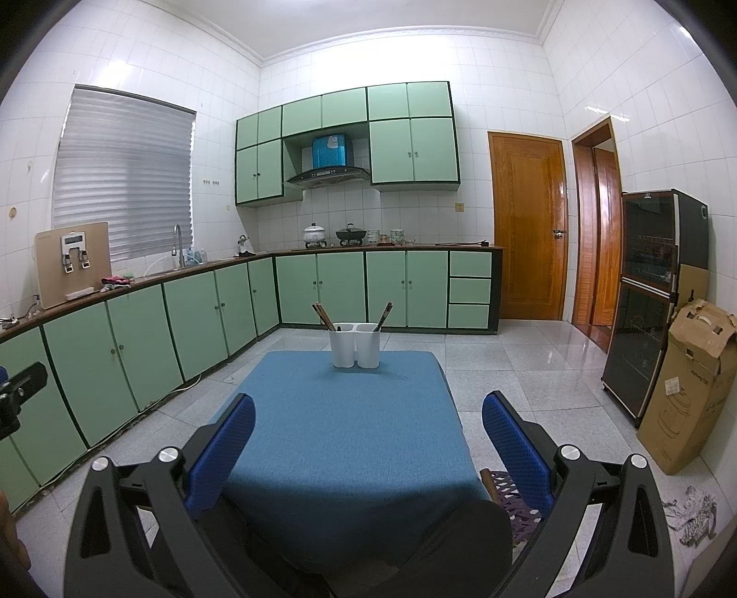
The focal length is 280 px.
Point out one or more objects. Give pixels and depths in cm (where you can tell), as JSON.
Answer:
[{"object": "dark cabinet", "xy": [645, 299]}, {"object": "white two-compartment utensil holder", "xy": [355, 345], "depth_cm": 85.0}, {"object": "blue-clothed table", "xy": [346, 442], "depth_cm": 53.9}, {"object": "cardboard box", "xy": [691, 387]}, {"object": "patterned stool", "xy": [511, 492]}]

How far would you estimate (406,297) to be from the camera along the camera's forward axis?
252.1 centimetres

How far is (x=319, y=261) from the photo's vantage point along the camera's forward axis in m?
2.616

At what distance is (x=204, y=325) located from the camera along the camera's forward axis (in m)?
1.814

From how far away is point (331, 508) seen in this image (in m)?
0.413

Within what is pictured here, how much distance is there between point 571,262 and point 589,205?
682 mm

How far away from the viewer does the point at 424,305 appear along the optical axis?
2502 mm

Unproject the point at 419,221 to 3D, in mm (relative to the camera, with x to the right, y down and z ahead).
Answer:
(531, -970, 2812)

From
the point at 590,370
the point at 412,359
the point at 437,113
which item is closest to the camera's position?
the point at 412,359

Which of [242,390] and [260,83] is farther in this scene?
[260,83]

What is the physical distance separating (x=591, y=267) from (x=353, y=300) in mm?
2588

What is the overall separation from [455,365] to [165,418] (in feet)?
6.424

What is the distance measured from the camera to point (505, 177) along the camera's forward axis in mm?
2465

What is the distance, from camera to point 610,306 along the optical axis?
232.6 cm

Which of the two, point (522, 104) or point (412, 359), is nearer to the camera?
point (412, 359)

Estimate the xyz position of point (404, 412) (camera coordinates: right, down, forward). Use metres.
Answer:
(0.083, 0.231, 0.634)

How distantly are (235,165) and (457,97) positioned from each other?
8.509 ft

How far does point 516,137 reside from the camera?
2292 millimetres
